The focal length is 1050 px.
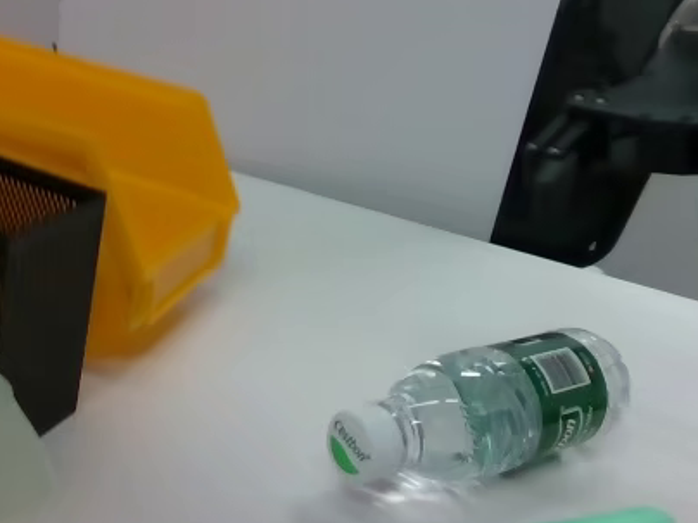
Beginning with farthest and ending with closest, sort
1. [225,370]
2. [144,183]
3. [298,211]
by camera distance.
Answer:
[298,211] → [144,183] → [225,370]

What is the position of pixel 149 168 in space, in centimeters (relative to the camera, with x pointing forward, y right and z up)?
(61.7, -11.8, 5.5)

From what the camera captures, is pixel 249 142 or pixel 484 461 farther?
pixel 249 142

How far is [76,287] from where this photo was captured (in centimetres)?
44.5

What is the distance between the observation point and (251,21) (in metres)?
0.867

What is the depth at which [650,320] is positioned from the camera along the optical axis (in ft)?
2.517

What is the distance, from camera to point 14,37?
81.5cm

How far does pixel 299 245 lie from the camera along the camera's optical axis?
75.4 centimetres

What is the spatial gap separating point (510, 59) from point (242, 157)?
23.9 centimetres

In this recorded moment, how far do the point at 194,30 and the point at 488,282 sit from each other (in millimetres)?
328

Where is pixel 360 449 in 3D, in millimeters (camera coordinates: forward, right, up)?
(449, 5, -80)

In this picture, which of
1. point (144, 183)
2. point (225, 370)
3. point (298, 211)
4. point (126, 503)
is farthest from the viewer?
point (298, 211)

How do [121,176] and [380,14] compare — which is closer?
[121,176]

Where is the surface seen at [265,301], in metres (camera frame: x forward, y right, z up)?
(0.651, -0.052, -0.025)

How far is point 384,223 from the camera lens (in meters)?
0.844

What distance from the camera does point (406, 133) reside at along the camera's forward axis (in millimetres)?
889

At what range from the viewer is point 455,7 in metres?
0.851

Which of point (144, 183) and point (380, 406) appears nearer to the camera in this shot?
point (380, 406)

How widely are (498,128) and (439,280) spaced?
0.626ft

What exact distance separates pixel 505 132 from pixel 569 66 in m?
1.442

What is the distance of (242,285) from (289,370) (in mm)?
108

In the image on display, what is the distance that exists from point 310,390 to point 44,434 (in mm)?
148

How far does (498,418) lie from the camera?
19.04 inches
